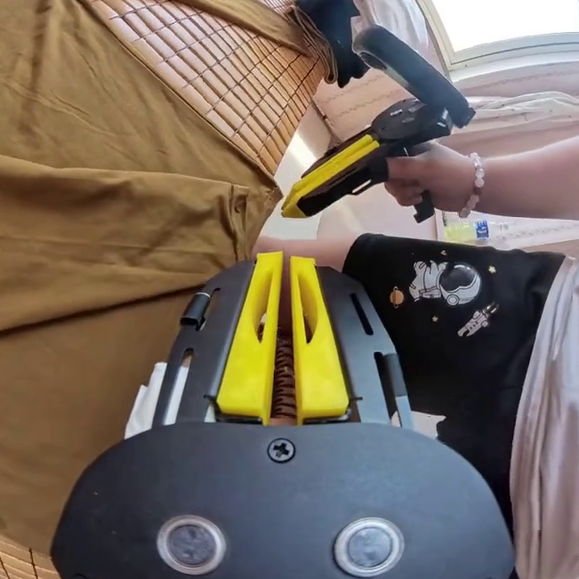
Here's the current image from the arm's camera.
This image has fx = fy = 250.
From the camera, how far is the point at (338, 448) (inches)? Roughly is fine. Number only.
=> 2
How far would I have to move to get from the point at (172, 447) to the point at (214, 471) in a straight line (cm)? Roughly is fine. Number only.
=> 1
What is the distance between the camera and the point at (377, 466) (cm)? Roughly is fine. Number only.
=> 5
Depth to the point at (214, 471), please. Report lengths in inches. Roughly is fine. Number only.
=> 2
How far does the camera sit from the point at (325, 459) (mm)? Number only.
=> 49
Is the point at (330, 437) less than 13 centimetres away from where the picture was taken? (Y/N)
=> Y
